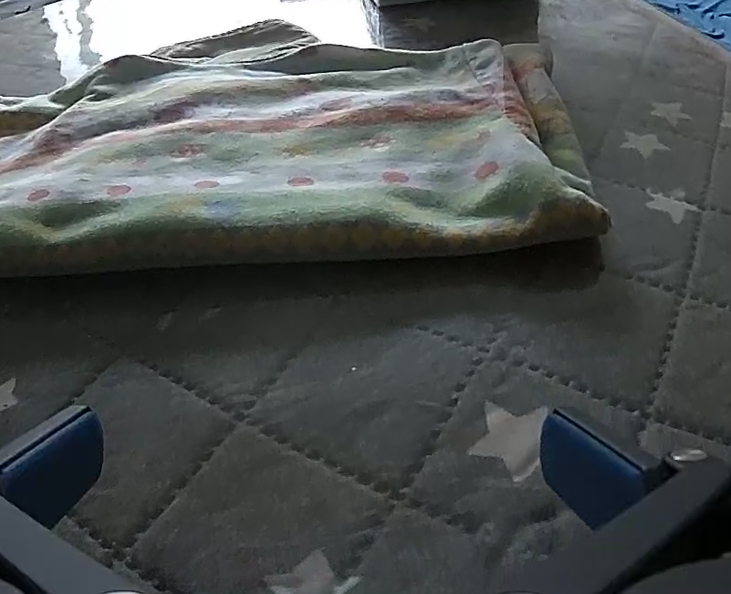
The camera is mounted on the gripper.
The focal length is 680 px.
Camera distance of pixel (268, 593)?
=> It's 151mm away.
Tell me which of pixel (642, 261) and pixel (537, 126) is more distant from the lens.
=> Pixel (537, 126) is further away.
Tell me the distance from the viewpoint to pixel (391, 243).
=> Its depth is about 229mm.
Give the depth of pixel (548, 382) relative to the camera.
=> Approximately 193mm.
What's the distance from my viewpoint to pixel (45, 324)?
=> The depth is 229mm.
